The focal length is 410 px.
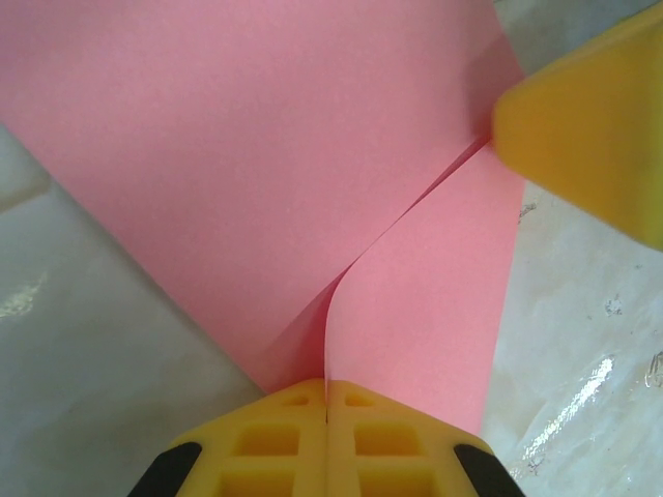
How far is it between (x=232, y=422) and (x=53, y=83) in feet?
0.209

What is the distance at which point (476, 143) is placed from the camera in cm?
9.8

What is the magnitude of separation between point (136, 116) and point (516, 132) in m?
0.072

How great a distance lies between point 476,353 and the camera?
0.110 meters

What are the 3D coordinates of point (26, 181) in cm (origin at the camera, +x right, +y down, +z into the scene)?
(-4.9, -1.2, 6.6)

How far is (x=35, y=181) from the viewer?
0.218 ft

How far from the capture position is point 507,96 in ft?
0.272

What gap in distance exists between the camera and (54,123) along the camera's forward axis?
0.217 ft

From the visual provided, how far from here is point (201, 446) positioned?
0.206 feet

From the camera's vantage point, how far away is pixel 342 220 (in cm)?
8.8

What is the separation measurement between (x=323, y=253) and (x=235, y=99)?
0.115 feet

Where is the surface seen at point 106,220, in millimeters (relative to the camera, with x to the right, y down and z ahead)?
(-39, -6, 71)

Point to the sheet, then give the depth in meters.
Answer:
(259, 155), 0.079 meters

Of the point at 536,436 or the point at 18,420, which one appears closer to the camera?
the point at 18,420

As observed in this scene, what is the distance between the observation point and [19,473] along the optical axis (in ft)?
0.240

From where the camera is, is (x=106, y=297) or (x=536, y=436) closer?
(x=106, y=297)

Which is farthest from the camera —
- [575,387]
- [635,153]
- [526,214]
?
[575,387]
